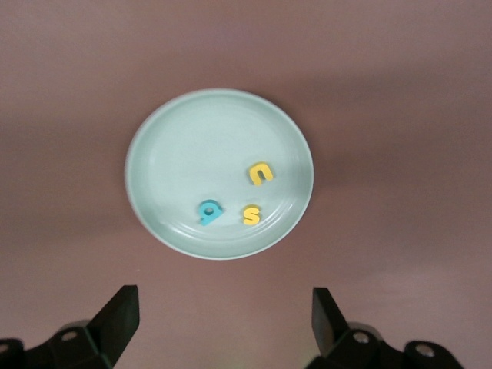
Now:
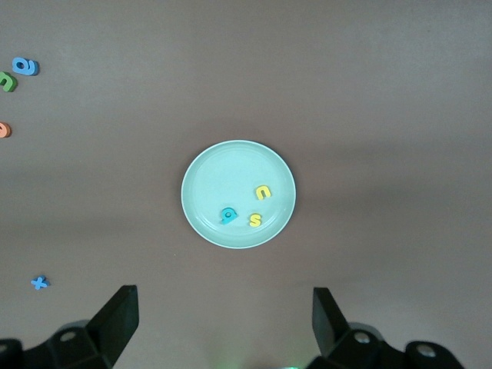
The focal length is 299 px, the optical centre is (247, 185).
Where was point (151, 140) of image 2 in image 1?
[64, 100]
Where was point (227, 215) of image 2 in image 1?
[207, 212]
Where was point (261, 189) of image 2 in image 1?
[258, 169]
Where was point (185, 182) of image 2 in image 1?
[133, 168]
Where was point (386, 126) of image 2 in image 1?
[462, 50]
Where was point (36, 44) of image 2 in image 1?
out of view
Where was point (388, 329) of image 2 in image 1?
[434, 334]
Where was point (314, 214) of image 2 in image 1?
[340, 200]
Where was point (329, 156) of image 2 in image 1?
[365, 108]
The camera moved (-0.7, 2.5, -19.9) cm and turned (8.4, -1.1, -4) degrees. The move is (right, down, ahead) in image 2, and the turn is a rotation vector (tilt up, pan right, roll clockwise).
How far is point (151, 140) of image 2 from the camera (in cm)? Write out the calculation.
Same point in image 1: (64, 100)
Lens distortion: small
Without the rotation = (64, 100) rotated by (-8.4, 1.1, 4) degrees = (82, 135)
Disparity in x = 82 - 151 = -69 px
Pixels from centre = 82 - 247 = -165 px
Depth = (focal length * move right - pixels from centre * move ahead) / disparity = (299 * (-0.7) - (-165) * (-19.9)) / (-69) = (-209.3 - 3283.5) / (-69) = -3492.8 / (-69) = 50.6 cm
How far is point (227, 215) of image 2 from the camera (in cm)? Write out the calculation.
Same point in image 1: (207, 212)
Lens distortion: small
Without the rotation = (207, 212) rotated by (-8.4, 1.1, 4) degrees = (209, 254)
Disparity in y = 254 - 215 = 39 px
Pixels from centre = 254 - 185 = 69 px
Depth = (focal length * move down - pixels from centre * move ahead) / disparity = (299 * 2.5 - 69 * (-19.9)) / 39 = (747.5 - (-1373.1)) / 39 = 2120.6 / 39 = 54.4 cm
